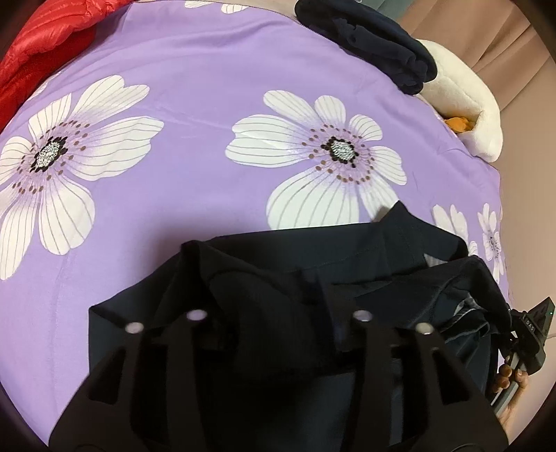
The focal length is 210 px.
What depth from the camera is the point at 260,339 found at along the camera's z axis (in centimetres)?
7.9

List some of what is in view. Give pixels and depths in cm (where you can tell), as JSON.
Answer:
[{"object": "purple flowered bedspread", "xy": [209, 86], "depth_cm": 21.4}, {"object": "cream plush toy", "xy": [462, 105]}]

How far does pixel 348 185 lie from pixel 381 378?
202 millimetres

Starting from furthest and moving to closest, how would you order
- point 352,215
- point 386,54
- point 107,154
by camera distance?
point 386,54 → point 352,215 → point 107,154

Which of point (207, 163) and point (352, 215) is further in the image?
point (352, 215)

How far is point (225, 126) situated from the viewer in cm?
19.5

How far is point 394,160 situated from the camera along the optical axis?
0.288 metres

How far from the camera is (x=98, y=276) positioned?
0.104 metres

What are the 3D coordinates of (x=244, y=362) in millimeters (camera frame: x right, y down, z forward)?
(-13, 54, 68)

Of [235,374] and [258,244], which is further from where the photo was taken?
[258,244]

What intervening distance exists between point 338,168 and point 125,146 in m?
0.219

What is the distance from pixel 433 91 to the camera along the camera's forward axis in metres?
0.388

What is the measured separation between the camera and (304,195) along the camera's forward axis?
7.64 inches

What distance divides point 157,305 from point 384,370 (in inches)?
4.73

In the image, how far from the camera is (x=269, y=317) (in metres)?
0.090

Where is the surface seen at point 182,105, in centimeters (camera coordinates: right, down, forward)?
(-10.2, -12.4, 18.8)

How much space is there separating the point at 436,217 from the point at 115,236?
40.7cm

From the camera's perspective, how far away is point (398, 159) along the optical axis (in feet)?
0.971
